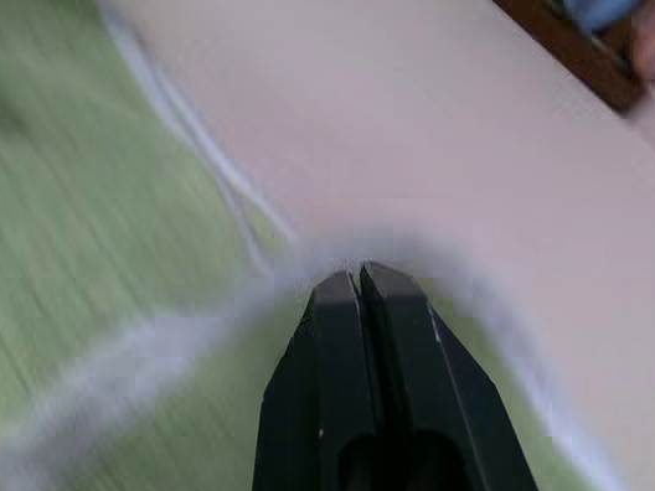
I'd like the distance from the camera to the towel at (67, 208). No need to be exact.

15 cm

Which of the two, point (324, 336) or point (129, 203), is further from the camera?

point (129, 203)

point (235, 217) vs point (80, 226), which is further away

point (235, 217)

Give me the difference in range between point (225, 114) and point (99, 154), the first being farther. No need to be exact.

4 cm

how far is it point (99, 154) to the towel at (67, 208)
No need to be exact.

3 cm

How far does point (235, 217) sit from point (80, 226)? No need to be exact.

5 cm

From this vantage point, how far off is point (176, 225)? No need to be exact.

17 cm

